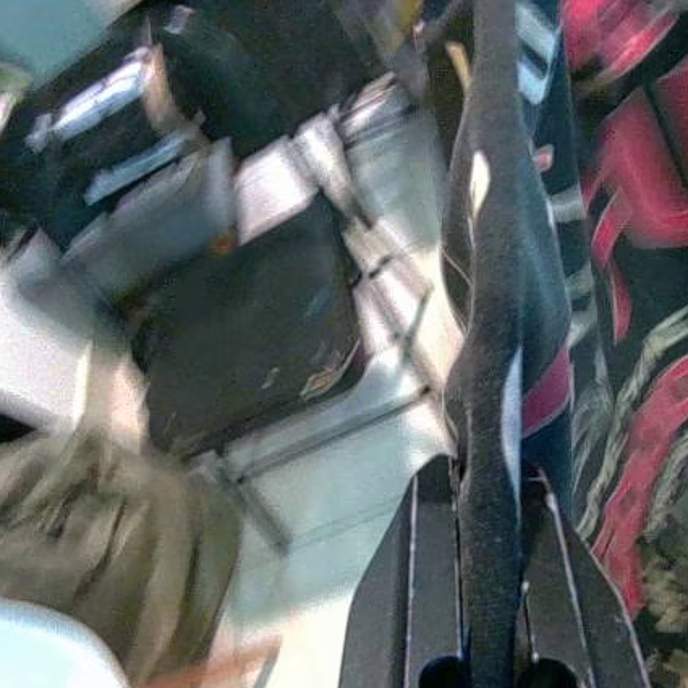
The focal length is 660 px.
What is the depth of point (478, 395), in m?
0.078
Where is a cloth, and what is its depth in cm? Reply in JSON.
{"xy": [73, 525], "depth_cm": 94.5}
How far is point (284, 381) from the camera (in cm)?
85.0
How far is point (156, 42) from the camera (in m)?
0.843
